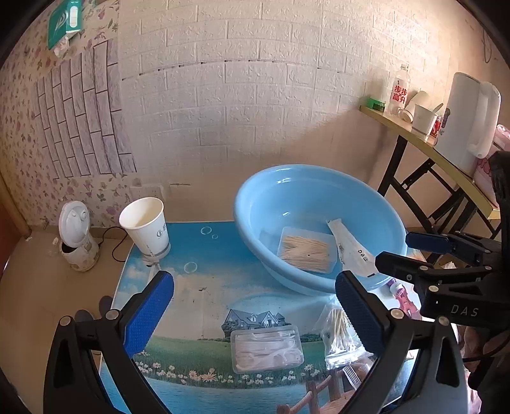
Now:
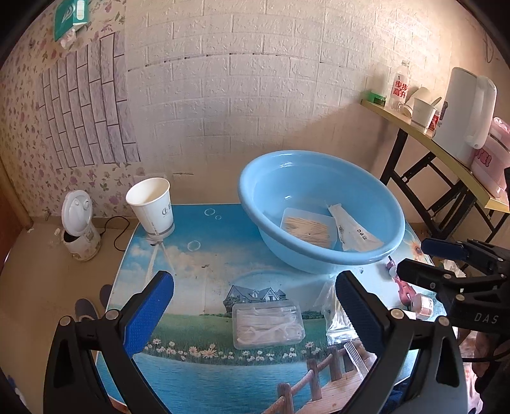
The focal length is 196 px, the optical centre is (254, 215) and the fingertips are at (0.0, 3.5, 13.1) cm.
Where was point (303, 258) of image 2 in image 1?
[302, 283]
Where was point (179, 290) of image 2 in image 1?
[177, 314]
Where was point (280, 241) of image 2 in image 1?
[274, 269]
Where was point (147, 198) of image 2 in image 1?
[140, 221]
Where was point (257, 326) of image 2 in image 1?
[255, 352]
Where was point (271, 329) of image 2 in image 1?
[270, 355]
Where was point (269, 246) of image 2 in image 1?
[267, 268]
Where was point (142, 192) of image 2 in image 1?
[135, 215]
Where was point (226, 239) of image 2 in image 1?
[223, 260]
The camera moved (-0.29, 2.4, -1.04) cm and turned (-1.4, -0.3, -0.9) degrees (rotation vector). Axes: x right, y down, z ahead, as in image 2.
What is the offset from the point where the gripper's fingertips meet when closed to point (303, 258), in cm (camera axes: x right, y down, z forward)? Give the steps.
Match in image 1: (302, 283)
Lens distortion: too large to triangulate
Depth ≈ 22.7 cm
Right of the camera ≈ 5.9 cm
Down from the camera ≈ 5.1 cm
Offset = (right, down, depth) - fingertips = (5.9, 5.1, 22.7) - (0.0, 3.5, 13.1) = (5.9, 1.6, 9.6) cm
Would closing now pinch that exact spot? no
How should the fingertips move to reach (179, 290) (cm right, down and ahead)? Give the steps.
Match in image 1: (177, 314)
Lens distortion: too large to triangulate
Depth ≈ 23.8 cm
Right of the camera ≈ -10.1 cm
Down from the camera ≈ 10.1 cm
Offset = (right, down, depth) - fingertips = (-10.1, 10.1, 23.8) - (0.0, 3.5, 13.1) = (-10.1, 6.6, 10.7) cm
Would closing now pinch that exact spot? no
